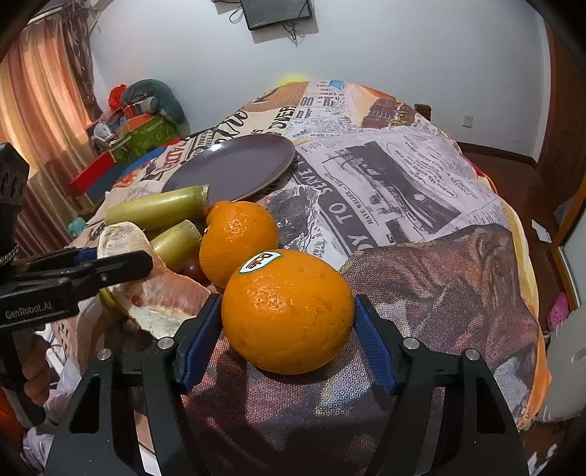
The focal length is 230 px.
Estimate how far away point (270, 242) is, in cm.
14.3
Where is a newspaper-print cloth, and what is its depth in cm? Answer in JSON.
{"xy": [379, 194], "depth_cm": 20.9}
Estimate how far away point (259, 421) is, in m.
0.089
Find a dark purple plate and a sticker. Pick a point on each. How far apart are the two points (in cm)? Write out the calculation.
Dark purple plate: at (237, 167), depth ≈ 30.4 cm
Sticker: at (263, 258), depth ≈ 10.5 cm
Offset across the image ≈ 12.8 cm
Depth offset = 30.4 - 10.5 = 19.9 cm
Total distance = √(offset across the image² + depth offset²) = √(12.8² + 19.9²) = 23.7 cm
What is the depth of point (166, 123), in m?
1.415
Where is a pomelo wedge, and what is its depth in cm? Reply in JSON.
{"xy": [159, 301], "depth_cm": 12.8}
